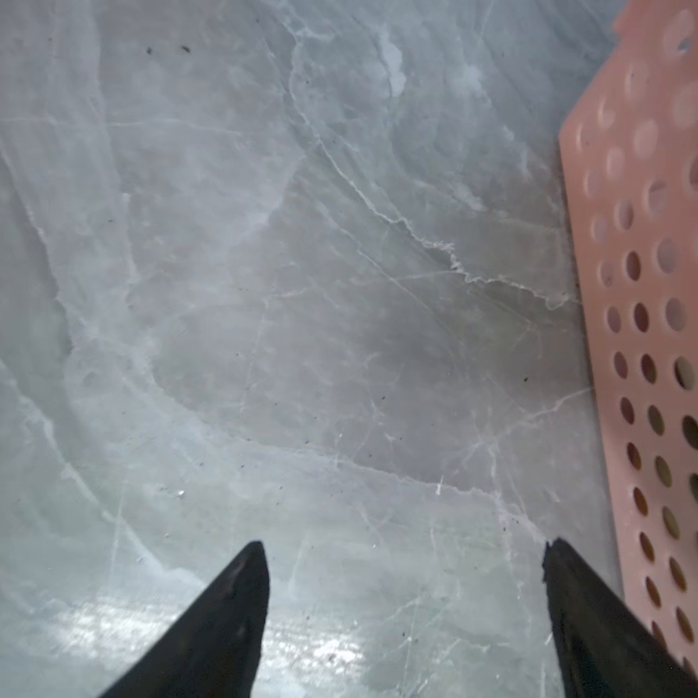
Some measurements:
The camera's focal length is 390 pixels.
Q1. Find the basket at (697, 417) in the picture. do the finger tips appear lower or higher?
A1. Lower.

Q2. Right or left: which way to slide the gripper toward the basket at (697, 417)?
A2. Right.

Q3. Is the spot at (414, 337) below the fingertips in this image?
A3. No.

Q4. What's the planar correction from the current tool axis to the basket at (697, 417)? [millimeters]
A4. Right: 73 millimeters, up: 27 millimeters.

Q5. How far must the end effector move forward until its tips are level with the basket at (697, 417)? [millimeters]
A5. 19 millimeters.

